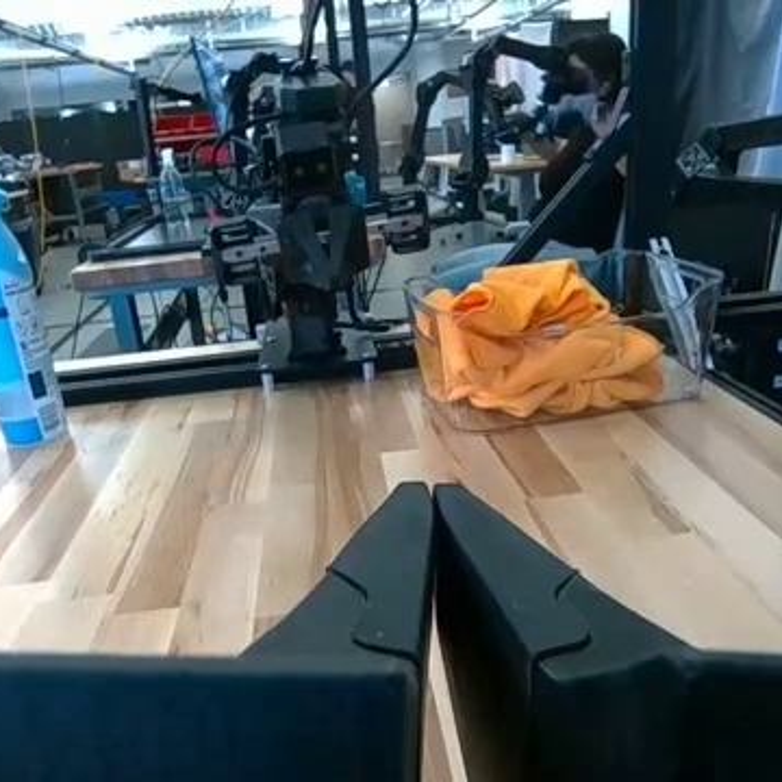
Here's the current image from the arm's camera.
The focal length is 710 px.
Across, is the orange cloth @ (x=537, y=350) bigger than 0.1 meters?
Yes.
Please tell me the depth of the orange cloth @ (x=537, y=350) as seen from the camera. Measure in m.
0.585
